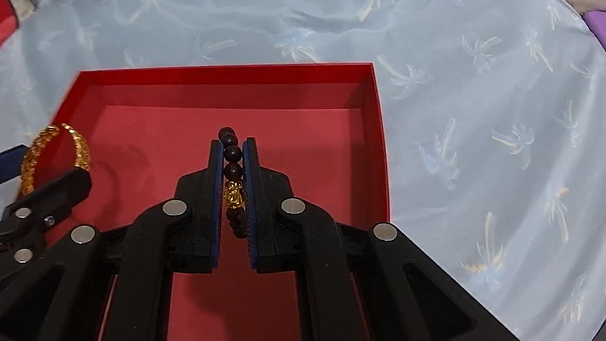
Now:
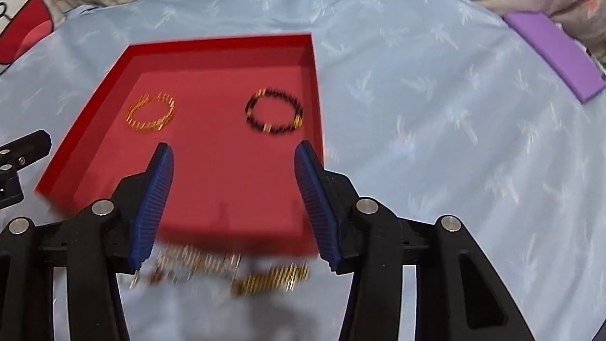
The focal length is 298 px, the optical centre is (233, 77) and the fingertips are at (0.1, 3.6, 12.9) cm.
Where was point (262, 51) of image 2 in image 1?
[297, 87]
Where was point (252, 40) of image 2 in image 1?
[279, 71]
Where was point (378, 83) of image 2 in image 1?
[463, 139]
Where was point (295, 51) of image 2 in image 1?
[349, 88]
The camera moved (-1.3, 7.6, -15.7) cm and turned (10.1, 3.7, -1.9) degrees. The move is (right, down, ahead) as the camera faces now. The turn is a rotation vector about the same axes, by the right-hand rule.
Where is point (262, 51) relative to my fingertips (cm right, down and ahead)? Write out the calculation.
Same point in image 1: (297, 87)
Lens distortion: small
Without the rotation = (297, 87) rotated by (-10.1, -3.7, 1.9) degrees = (277, 142)
Shift in y = 142 − 51 = 91 px
Pixels from centre = 142 − 77 = 65 px
Depth = (focal length × move down − pixels from centre × move ahead) / shift = (298 × 7.6 − 65 × (-15.7)) / 91 = (2264.8 − (-1020.5)) / 91 = 3285.3 / 91 = 36.1 cm
Right of the camera = (x − centre x) × depth / focal length = (262 − 233) × 36.1 / 298 = 3.5 cm
Down from the camera = (y − centre y) × depth / focal length = (51 − 77) × 36.1 / 298 = -3.1 cm
Offset = (right, down, depth) − fingertips = (3.5, -3.1, 36.1) − (0.1, 3.6, 12.9) = (3.4, -6.7, 23.2) cm
Is that point where the fingertips would close? no
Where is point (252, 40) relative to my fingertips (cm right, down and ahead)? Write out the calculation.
Same point in image 1: (279, 71)
Lens distortion: small
Without the rotation = (279, 71) rotated by (-10.1, -3.7, 1.9) degrees = (259, 125)
Shift in y = 125 − 40 = 85 px
Pixels from centre = 125 − 77 = 48 px
Depth = (focal length × move down − pixels from centre × move ahead) / shift = (298 × 7.6 − 48 × (-15.7)) / 85 = (2264.8 − (-753.6)) / 85 = 3018.4 / 85 = 35.5 cm
Right of the camera = (x − centre x) × depth / focal length = (252 − 233) × 35.5 / 298 = 2.3 cm
Down from the camera = (y − centre y) × depth / focal length = (40 − 77) × 35.5 / 298 = -4.4 cm
Offset = (right, down, depth) − fingertips = (2.3, -4.4, 35.5) − (0.1, 3.6, 12.9) = (2.2, -8.0, 22.6) cm
Is that point where the fingertips would close? no
